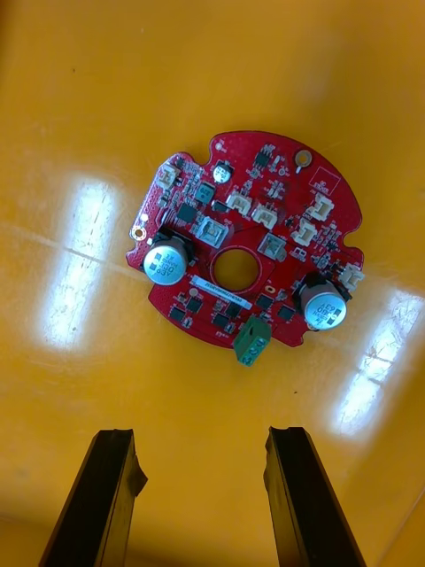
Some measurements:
(1) Is the green terminal block at (254, 335) narrower than a width of 3 cm? True or false?
Solution: true
(2) Direction in the image for moving the green terminal block at (254, 335) to the red circuit board at (289, 193)? Answer up or down.
Solution: up
(3) Does the red circuit board at (289, 193) have to move left or right to be centred horizontally in the picture?
Solution: left
